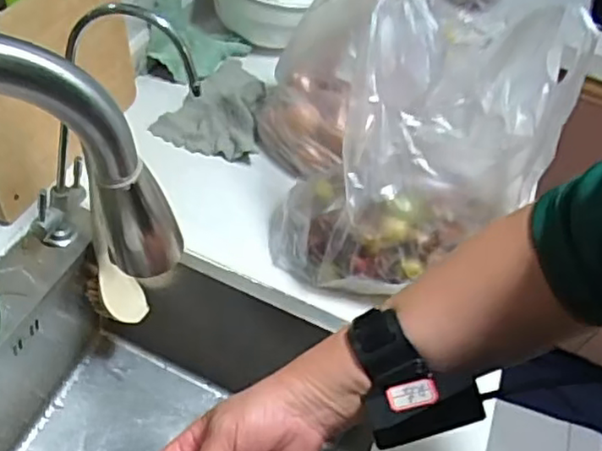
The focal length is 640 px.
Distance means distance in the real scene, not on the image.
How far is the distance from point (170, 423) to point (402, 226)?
0.37 m

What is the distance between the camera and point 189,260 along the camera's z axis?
721mm

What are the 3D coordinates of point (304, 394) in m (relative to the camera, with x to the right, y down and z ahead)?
(0.001, 0.119, 0.455)

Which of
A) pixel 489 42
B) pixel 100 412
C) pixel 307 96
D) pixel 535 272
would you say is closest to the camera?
pixel 535 272

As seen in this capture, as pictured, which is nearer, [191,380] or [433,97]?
[433,97]

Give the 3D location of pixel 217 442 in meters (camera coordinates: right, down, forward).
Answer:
(-0.056, 0.148, 0.429)

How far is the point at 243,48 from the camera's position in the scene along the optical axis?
1.03 meters

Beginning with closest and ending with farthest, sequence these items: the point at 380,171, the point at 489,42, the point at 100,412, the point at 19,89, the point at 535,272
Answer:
the point at 19,89 < the point at 535,272 < the point at 380,171 < the point at 100,412 < the point at 489,42

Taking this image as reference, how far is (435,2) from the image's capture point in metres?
1.20

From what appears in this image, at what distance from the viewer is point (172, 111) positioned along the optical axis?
89.1cm

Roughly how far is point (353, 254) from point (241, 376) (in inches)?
9.09

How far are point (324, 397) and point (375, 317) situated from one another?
68 millimetres

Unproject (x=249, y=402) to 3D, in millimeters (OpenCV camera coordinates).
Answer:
(-36, 124, 448)

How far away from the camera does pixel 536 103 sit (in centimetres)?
70.4

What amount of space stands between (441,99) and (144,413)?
499 mm

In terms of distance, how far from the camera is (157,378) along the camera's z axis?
32.11 inches

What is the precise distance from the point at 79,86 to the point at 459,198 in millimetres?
463

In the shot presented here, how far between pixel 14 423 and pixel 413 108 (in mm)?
557

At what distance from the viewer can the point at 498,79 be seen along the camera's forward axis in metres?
0.72

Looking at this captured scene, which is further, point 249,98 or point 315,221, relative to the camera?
point 249,98

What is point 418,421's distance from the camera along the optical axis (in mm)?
419

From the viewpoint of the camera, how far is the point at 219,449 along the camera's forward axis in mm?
427

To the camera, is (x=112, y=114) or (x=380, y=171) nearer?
(x=112, y=114)
